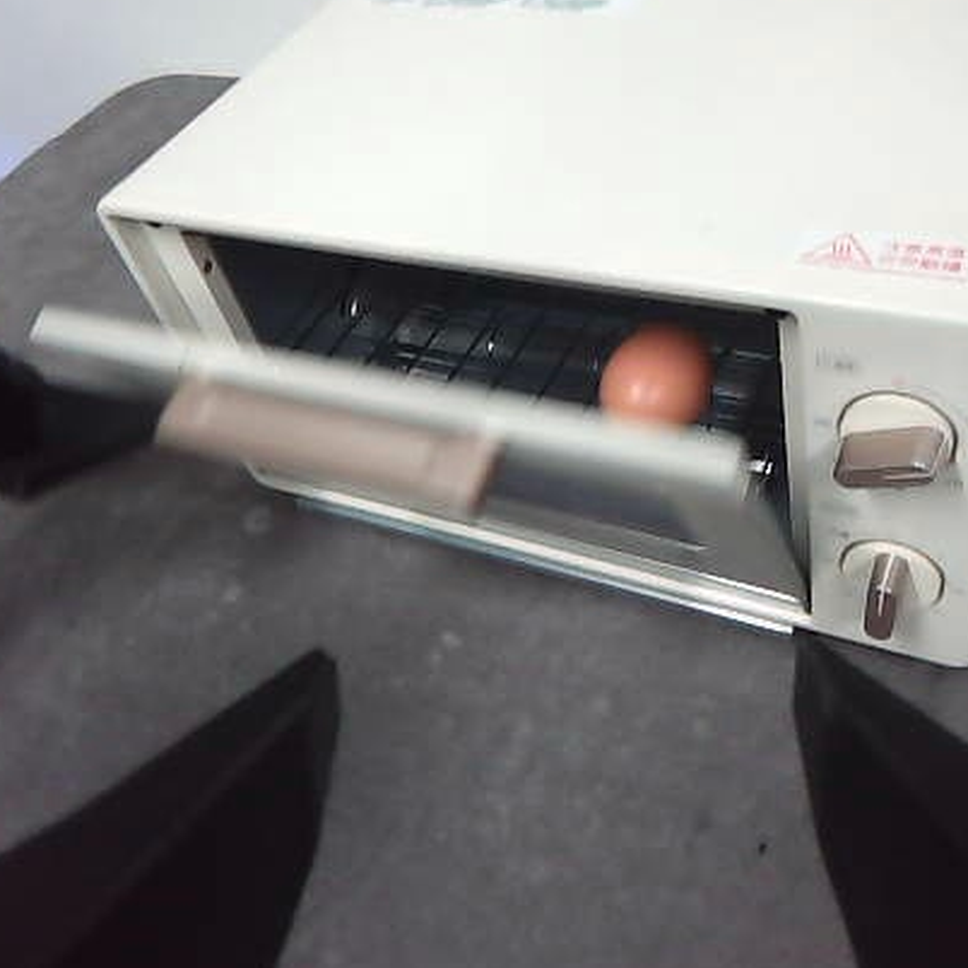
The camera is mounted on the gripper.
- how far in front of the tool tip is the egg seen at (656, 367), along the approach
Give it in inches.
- about 13.0 inches
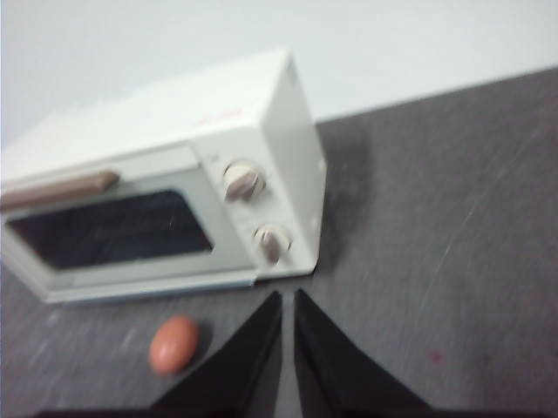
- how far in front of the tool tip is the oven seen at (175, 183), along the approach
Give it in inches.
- about 9.4 inches
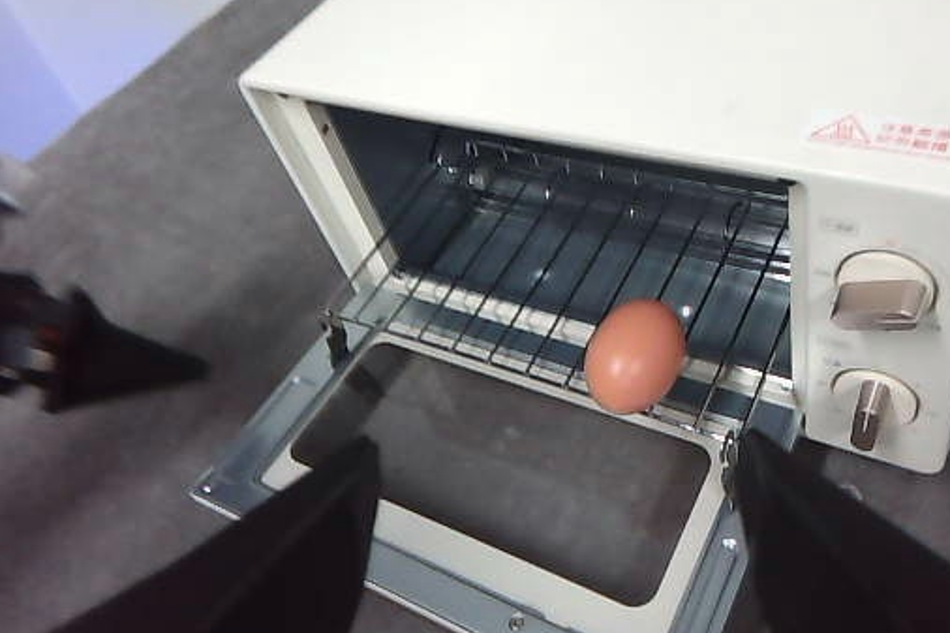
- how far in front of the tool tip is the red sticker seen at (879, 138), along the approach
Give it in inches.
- about 7.9 inches
